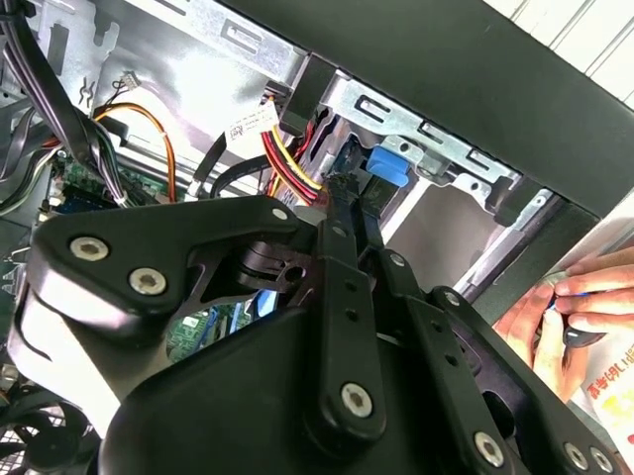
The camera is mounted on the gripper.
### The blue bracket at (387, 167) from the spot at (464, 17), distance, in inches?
2.2

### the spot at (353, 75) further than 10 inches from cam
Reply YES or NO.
NO.

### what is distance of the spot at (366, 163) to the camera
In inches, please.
6.3

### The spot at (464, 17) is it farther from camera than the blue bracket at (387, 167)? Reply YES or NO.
NO.

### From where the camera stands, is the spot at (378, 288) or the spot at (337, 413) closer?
spot at (337, 413)

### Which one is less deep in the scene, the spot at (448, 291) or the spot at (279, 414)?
spot at (279, 414)

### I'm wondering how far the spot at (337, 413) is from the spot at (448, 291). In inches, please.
2.9

